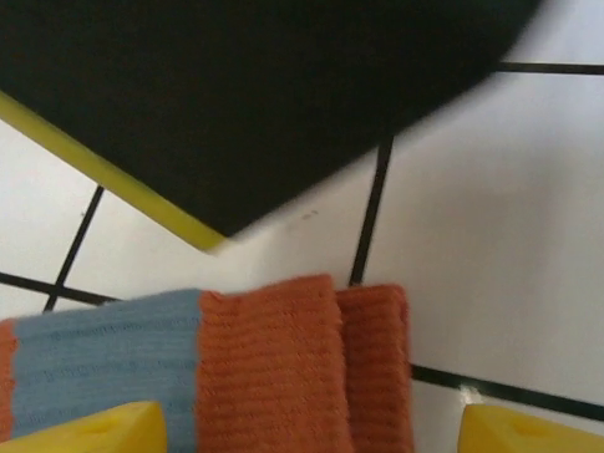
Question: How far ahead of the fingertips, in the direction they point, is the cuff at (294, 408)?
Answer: 0.8 inches

